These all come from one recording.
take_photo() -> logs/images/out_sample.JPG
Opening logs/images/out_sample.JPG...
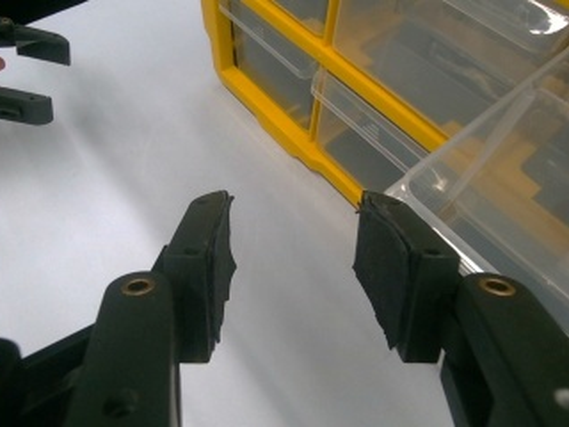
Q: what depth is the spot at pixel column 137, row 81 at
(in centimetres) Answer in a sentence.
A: The estimated depth of the spot at pixel column 137, row 81 from the camera is 39.6 cm.
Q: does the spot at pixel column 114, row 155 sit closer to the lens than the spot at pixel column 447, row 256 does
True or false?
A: False.
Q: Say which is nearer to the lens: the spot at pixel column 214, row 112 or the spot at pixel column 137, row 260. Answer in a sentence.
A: Measured from the camera, the closer of the spot at pixel column 214, row 112 and the spot at pixel column 137, row 260 is the spot at pixel column 137, row 260.
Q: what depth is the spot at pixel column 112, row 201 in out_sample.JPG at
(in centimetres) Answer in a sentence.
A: The photo places the spot at pixel column 112, row 201 in out_sample.JPG at a depth of 32.6 cm.
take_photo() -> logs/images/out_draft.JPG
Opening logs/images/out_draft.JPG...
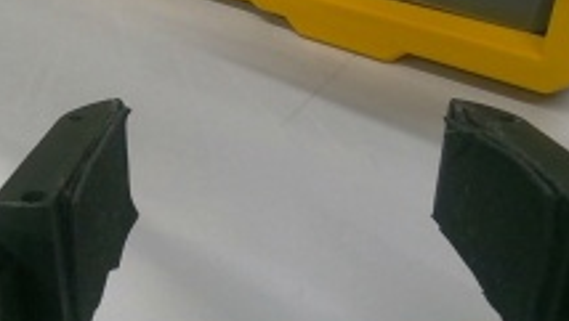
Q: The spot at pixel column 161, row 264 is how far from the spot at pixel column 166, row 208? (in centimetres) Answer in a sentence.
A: The vector from the spot at pixel column 166, row 208 to the spot at pixel column 161, row 264 has a length of 2.4 cm.
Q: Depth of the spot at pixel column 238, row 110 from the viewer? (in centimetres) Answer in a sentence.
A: From the lens, the spot at pixel column 238, row 110 is about 24.9 cm away.
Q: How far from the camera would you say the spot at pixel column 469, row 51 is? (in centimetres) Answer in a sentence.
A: The camera sees the spot at pixel column 469, row 51 at a depth of 23.8 cm.
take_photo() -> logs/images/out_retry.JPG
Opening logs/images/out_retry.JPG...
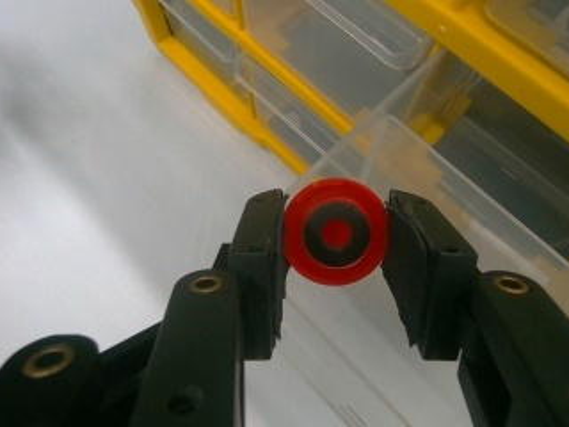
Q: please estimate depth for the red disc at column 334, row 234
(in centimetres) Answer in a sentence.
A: In camera coordinates, the red disc at column 334, row 234 has a depth of 8.9 cm.
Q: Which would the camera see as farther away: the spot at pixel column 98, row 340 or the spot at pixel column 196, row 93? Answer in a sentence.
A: Out of the spot at pixel column 98, row 340 and the spot at pixel column 196, row 93, the one further from the camera is the spot at pixel column 196, row 93.
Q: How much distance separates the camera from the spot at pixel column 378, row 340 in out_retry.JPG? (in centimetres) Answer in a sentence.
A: The range from the camera to the spot at pixel column 378, row 340 in out_retry.JPG is 29.2 cm.
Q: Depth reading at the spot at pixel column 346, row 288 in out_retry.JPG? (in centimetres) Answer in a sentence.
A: The spot at pixel column 346, row 288 in out_retry.JPG lies at roughly 30.5 cm from the camera.
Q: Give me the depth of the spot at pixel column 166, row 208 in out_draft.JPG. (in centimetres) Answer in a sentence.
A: The estimated depth of the spot at pixel column 166, row 208 in out_draft.JPG from the camera is 20.9 cm.
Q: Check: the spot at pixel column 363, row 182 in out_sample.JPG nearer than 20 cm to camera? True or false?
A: False.
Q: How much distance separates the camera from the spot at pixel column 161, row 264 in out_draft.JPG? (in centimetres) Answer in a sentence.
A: The scene depth at the spot at pixel column 161, row 264 in out_draft.JPG is 19.1 cm.
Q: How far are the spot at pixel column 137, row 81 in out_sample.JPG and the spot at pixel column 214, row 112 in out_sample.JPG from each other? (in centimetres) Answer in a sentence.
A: The straight-line distance between the spot at pixel column 137, row 81 in out_sample.JPG and the spot at pixel column 214, row 112 in out_sample.JPG is 9.4 cm.
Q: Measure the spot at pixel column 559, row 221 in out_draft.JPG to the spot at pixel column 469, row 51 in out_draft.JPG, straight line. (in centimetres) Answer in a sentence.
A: The real-world distance between the spot at pixel column 559, row 221 in out_draft.JPG and the spot at pixel column 469, row 51 in out_draft.JPG is approximately 17.3 cm.
